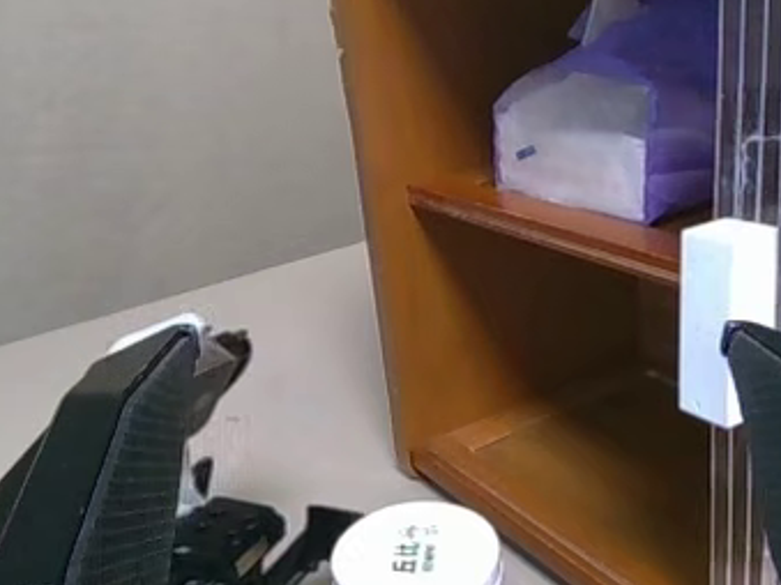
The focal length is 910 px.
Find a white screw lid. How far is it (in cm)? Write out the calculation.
Pixel: (418, 567)
Opposite edges: (332, 572), (501, 572)
Size in the image = 501 - 332 = 169 px
True size ≈ 5.1 cm
Distance = focal length × true size / size in the image = 910 × 5.1 / 169 = 27.5 cm
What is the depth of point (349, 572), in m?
0.275
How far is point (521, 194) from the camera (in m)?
0.386
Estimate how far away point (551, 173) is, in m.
0.368
